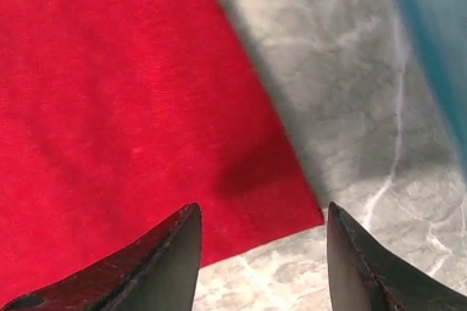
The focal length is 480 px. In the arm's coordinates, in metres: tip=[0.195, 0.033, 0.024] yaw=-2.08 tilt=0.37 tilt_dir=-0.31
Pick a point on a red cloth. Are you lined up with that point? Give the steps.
Red cloth: at (72, 94)
Going straight down, the gripper lands at: (268, 185)
Error right in the picture ≈ -0.062 m
Error up in the picture ≈ 0.033 m
Picture right, in the arm's axes = (cos(yaw), sin(yaw)) = (cos(-2.08), sin(-2.08)) = (-0.487, -0.873)
Picture up, in the arm's axes = (-sin(yaw), cos(yaw)) = (0.873, -0.487)
Move = error right * picture right + error up * picture up = -0.062 * (-0.487, -0.873) + 0.033 * (0.873, -0.487) = (0.059, 0.038) m
Target = tip + move = (0.195, 0.033) + (0.059, 0.038) = (0.254, 0.071) m
Distance to move = sqrt(0.059^2 + 0.038^2) = 0.070 m
Lined up (within 0.02 m)? 0.070 >= 0.02, so no
